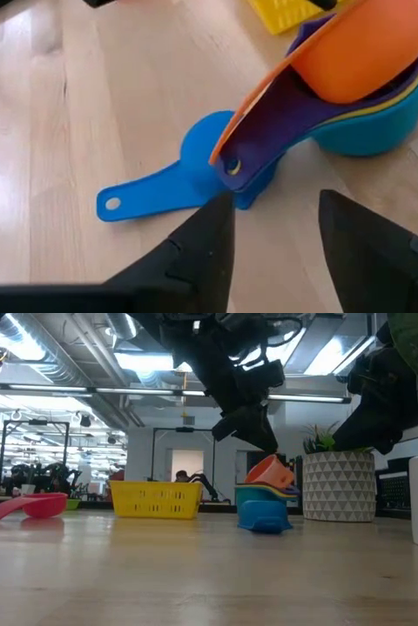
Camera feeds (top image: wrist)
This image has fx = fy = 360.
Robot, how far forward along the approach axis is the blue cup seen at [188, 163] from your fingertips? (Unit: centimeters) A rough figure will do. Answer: 13 centimetres.
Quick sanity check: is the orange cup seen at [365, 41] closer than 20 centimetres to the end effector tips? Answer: Yes.
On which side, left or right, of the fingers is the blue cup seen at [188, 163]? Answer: Left.
